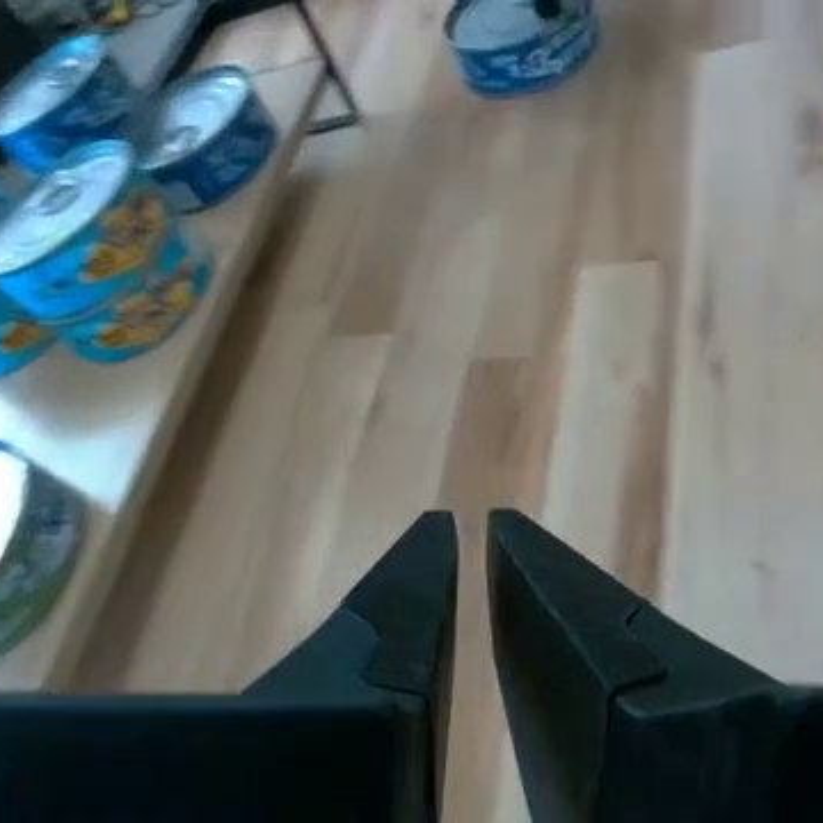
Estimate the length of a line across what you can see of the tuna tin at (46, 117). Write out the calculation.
Actual size: about 7.8 cm
Endpoints: (4, 147), (117, 69)
Apparent size = sqrt((117 - 4)^2 + (147 - 69)^2) = 137 px
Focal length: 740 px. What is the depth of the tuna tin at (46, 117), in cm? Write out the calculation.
Depth = focal length * actual size / apparent size = 740 * 7.8 / 137 = 42.1 cm
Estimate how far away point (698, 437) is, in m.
0.267
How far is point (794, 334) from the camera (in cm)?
27.4
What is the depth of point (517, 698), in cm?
8.6
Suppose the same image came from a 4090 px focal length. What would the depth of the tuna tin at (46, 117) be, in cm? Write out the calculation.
Depth = focal length * actual size / apparent size = 4090 * 7.8 / 137 = 232.9 cm
